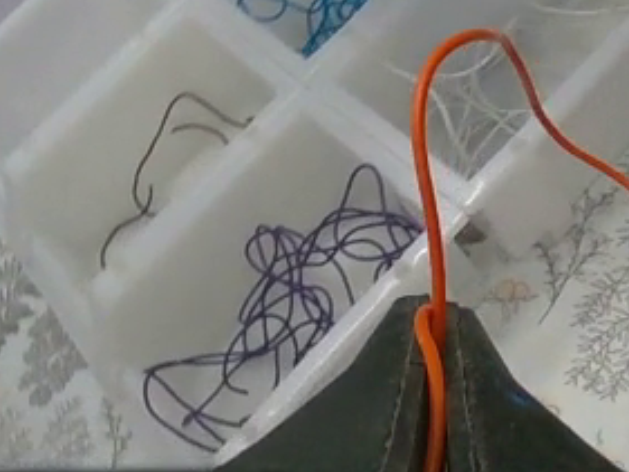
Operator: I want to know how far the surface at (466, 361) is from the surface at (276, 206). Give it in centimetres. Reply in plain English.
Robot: 34.5 centimetres or so.
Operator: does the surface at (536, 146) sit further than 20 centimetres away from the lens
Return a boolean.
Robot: True
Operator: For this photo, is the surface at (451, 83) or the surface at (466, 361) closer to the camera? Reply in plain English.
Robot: Going with the surface at (466, 361).
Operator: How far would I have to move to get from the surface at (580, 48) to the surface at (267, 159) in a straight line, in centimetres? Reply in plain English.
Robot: About 18.1 centimetres, straight-line.
